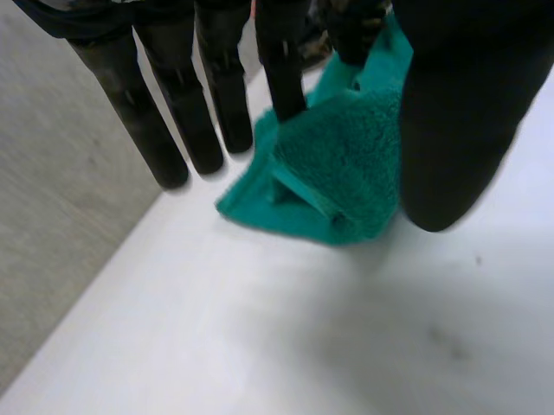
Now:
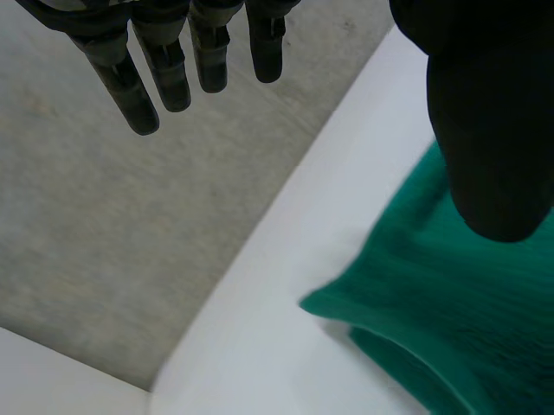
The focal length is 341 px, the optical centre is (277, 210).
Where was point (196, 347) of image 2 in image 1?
out of view
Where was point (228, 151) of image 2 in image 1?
[15, 265]
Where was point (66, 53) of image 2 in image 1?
out of view
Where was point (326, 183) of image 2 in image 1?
[106, 310]
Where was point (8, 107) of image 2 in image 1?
out of view
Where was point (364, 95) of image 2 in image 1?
[158, 219]
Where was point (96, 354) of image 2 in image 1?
out of view
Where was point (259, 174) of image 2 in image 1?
[53, 286]
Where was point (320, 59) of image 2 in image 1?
[126, 176]
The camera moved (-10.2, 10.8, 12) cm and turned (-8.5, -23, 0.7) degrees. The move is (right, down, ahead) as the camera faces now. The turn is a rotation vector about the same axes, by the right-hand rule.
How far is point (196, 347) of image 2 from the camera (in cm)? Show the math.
Match in image 1: out of view, so can't triangulate
Depth by eye ≈ 52.0 cm
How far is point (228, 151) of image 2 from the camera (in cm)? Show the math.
Match in image 1: (15, 265)
Lens distortion: small
Without the rotation = (15, 265) rotated by (8.5, 23, -0.7) degrees = (191, 210)
Disparity in y = 210 - 151 = 59 px
Pixels from centre = 210 - 210 = 0 px
Depth = (focal length × move down - pixels from centre × move ahead) / disparity = (341 × 10.8 - 0 × 12) / 59 = (3682.8 - 0) / 59 = 3682.8 / 59 = 62.4 cm
